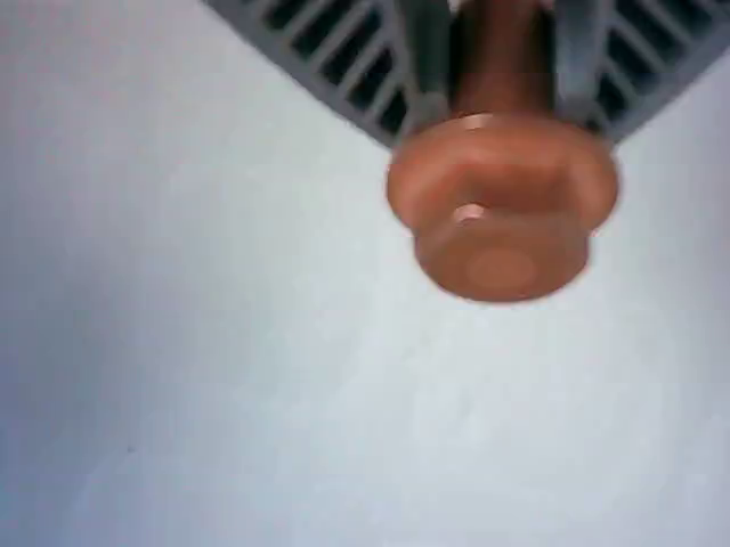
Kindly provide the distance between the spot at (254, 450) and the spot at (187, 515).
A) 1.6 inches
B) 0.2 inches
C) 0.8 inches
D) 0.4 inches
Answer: A
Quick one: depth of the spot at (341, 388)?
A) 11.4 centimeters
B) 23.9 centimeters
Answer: B
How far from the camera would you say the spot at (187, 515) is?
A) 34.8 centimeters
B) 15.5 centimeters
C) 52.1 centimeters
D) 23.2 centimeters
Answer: D
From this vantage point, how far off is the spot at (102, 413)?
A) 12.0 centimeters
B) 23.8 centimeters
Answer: B
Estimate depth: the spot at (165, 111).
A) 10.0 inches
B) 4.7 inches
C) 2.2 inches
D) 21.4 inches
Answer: A
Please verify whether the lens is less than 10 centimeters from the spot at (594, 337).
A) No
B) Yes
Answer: A
